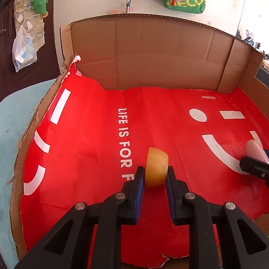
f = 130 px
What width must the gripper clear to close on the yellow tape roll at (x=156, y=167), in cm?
1.8 cm.
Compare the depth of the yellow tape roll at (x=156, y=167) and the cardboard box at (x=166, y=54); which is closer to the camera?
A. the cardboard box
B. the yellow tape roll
B. the yellow tape roll
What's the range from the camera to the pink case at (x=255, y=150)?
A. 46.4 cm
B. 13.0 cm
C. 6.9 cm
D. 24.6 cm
B. 13.0 cm
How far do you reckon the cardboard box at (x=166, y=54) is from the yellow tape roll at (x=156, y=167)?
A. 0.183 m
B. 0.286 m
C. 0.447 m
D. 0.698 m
A. 0.183 m
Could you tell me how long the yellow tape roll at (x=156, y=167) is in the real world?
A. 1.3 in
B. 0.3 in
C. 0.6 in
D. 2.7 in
A. 1.3 in
